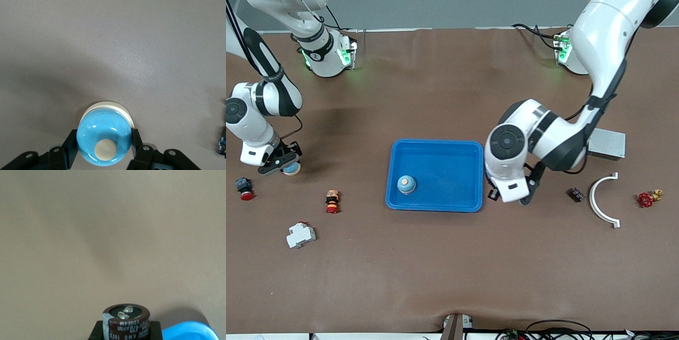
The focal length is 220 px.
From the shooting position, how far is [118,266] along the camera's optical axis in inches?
12.44

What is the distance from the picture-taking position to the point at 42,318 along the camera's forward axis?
13.89 inches

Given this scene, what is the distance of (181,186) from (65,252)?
0.187m

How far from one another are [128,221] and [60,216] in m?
0.099

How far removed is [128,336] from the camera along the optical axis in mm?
126

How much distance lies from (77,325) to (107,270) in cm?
9.7

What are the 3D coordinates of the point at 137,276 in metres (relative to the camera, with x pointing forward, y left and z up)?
(0.310, -0.035, -0.030)

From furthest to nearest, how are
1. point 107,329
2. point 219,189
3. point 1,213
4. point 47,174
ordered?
point 1,213 > point 47,174 > point 219,189 > point 107,329

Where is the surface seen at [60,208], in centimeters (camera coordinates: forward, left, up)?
(33.0, 7.4, 6.6)

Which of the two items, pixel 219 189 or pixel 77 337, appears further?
pixel 77 337

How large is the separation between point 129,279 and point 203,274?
103 mm

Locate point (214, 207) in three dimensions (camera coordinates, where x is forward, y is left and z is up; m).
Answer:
(0.277, -0.133, 0.063)

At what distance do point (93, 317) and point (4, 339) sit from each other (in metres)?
0.154

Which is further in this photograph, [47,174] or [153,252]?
[47,174]

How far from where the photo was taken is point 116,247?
0.314 m

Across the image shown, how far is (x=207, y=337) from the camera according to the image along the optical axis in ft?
0.867

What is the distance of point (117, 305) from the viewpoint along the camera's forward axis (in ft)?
0.498

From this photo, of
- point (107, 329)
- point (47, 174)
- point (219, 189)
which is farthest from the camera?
point (47, 174)

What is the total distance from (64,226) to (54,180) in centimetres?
6.7

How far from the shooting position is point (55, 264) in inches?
13.36

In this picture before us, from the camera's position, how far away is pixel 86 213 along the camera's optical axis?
32.1 centimetres

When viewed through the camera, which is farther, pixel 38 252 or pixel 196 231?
pixel 38 252

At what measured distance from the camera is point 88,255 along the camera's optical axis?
326mm
